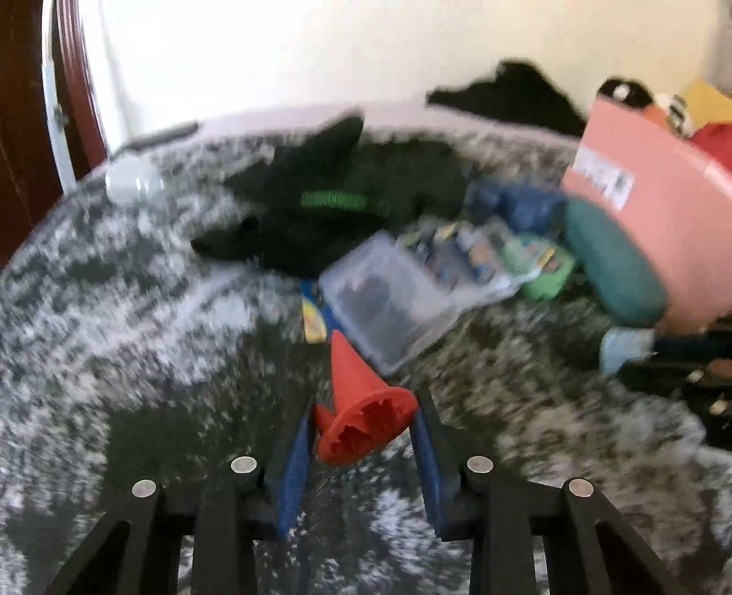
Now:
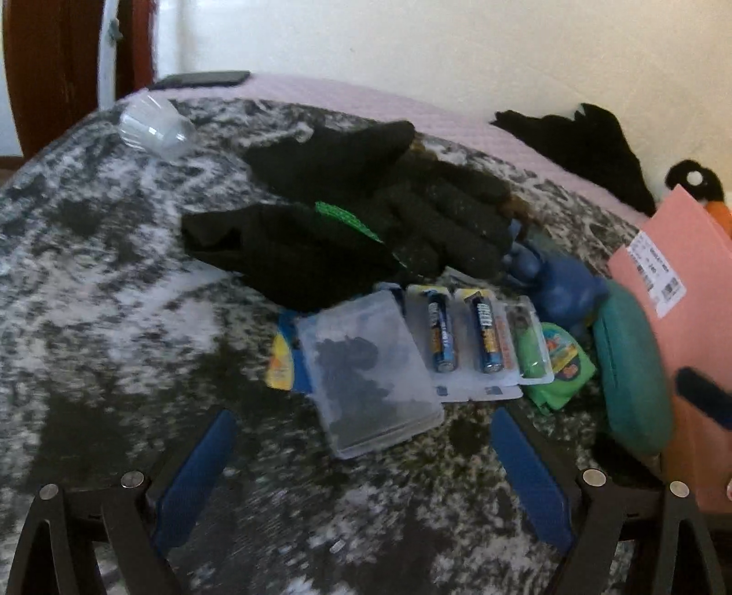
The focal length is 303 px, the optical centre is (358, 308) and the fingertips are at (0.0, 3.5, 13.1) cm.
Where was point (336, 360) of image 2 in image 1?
[358, 300]
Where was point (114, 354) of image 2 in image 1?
[163, 359]
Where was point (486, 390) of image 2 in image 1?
[486, 295]
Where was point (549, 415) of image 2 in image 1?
[549, 305]
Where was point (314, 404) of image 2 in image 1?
[351, 340]
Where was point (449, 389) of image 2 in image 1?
[456, 302]
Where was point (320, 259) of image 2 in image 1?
[317, 233]
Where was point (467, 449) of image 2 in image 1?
[490, 344]
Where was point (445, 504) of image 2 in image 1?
[488, 391]
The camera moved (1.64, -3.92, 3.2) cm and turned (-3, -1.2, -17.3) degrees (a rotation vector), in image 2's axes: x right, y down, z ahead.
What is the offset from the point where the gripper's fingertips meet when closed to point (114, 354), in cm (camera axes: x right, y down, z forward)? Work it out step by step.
Match in image 1: (163, 359)
Lens distortion: too large to triangulate
Depth by eye ≈ 12.9 cm
Right of the camera ≈ -13.8 cm
Down from the camera ≈ 2.7 cm
Offset = (right, down, depth) - fingertips = (-13.8, 2.7, 12.9) - (0.0, 3.5, 13.1) = (-13.8, -0.8, -0.2) cm
Between the fingers? no
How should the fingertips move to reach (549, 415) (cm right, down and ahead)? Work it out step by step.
Match in image 1: (549, 305)
Lens distortion: too large to triangulate
Depth by eye ≈ 15.2 cm
Right of the camera ≈ 11.9 cm
Down from the camera ≈ 6.7 cm
Offset = (right, down, depth) - fingertips = (11.9, 6.7, 15.2) - (0.0, 3.5, 13.1) = (11.9, 3.2, 2.1) cm
Between the fingers? no
